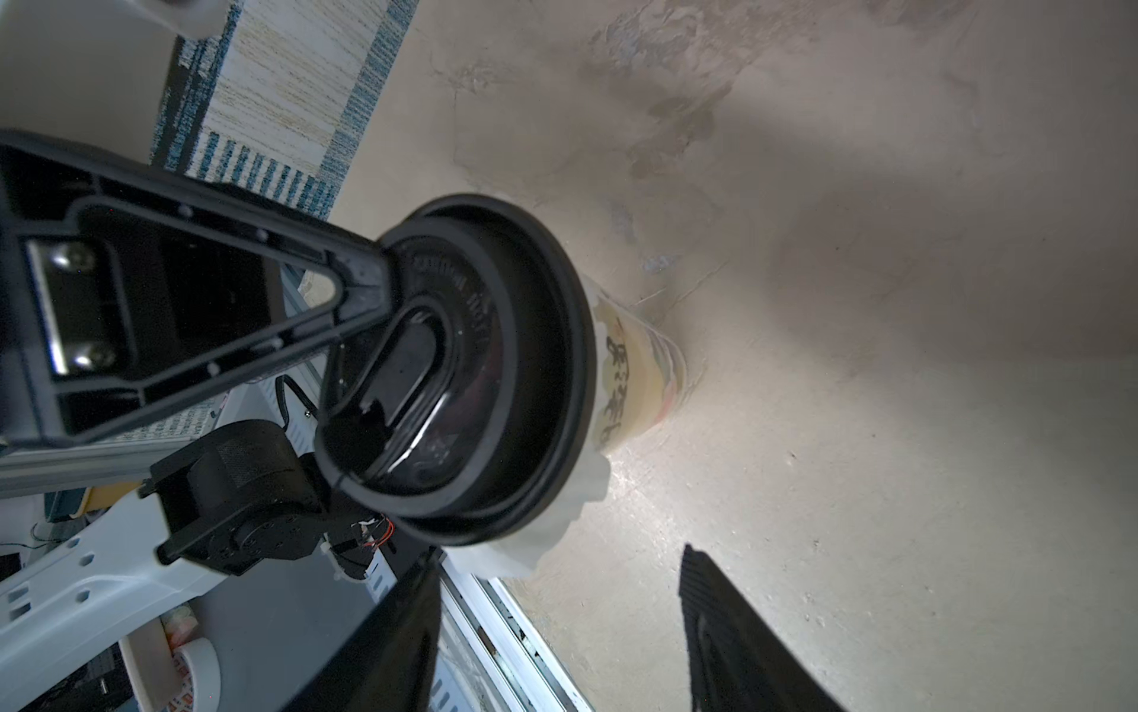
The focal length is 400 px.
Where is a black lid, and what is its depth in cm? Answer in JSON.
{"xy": [456, 416], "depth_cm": 9.7}
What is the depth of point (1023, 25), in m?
0.189
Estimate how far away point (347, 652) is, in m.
0.066
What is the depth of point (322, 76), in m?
0.451
